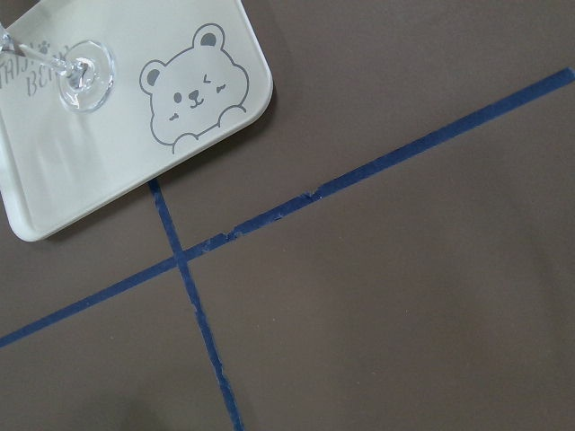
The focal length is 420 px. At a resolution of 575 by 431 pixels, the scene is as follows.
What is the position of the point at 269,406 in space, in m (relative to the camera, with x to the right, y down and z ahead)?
(-0.015, 0.155, 0.334)

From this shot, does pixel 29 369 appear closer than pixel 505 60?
No

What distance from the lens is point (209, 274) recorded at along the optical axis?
35.7cm

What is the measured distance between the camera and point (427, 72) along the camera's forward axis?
301 mm

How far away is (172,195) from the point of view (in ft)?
1.220

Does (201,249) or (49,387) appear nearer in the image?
(201,249)

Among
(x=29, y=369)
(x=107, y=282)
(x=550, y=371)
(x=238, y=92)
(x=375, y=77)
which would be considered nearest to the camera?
(x=550, y=371)

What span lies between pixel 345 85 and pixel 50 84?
0.308m

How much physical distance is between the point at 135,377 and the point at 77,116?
0.258 metres

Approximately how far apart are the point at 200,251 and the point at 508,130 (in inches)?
10.05

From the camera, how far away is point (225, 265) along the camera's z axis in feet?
1.155

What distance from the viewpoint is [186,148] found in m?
0.365

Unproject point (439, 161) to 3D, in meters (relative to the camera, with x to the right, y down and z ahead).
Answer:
(0.108, -0.038, 0.296)

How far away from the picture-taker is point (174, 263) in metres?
0.369

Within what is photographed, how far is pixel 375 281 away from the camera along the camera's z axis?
1.014 ft

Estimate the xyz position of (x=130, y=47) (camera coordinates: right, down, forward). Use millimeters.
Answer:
(-149, -158, 392)

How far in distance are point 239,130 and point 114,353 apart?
23.9 cm

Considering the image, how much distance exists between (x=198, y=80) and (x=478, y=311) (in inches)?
11.42

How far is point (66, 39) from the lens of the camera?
42.0 cm

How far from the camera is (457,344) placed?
11.37 inches

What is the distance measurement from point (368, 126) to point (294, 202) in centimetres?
8.2

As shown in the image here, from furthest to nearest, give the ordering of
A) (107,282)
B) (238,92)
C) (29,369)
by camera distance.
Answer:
1. (29,369)
2. (107,282)
3. (238,92)

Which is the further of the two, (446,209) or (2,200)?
(2,200)
